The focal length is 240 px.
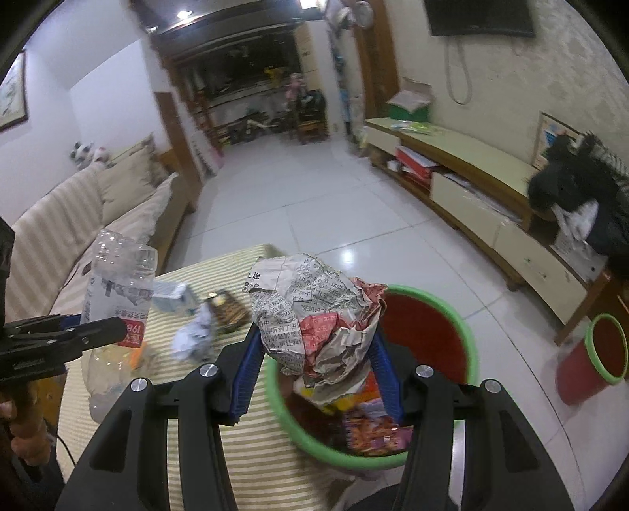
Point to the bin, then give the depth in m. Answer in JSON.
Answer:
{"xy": [370, 429], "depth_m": 0.277}

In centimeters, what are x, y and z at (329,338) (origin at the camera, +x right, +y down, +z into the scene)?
(0.7, 3.8, 10.6)

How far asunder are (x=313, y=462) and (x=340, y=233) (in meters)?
1.161

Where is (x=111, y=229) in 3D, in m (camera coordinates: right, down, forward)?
(-1.250, -0.175, 1.107)

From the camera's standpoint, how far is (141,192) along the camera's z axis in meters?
1.304

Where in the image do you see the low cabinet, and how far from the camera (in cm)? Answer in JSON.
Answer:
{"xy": [492, 196], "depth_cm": 83.7}

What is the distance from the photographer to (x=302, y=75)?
2811 millimetres

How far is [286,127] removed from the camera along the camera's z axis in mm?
3809

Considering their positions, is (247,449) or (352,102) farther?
(352,102)

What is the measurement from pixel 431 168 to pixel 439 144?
143 mm

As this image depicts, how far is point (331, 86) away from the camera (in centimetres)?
251.4

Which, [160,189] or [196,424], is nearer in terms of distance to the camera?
[196,424]

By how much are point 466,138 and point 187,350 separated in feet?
5.329

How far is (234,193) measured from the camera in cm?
205.1

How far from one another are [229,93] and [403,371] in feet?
16.132

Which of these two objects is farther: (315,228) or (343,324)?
(315,228)

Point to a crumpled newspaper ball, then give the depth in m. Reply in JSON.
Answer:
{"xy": [315, 314], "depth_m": 0.111}

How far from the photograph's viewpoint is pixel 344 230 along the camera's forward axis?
1310 mm

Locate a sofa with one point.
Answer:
(78, 219)

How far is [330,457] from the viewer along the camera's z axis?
0.171m

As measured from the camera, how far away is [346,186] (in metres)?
1.729
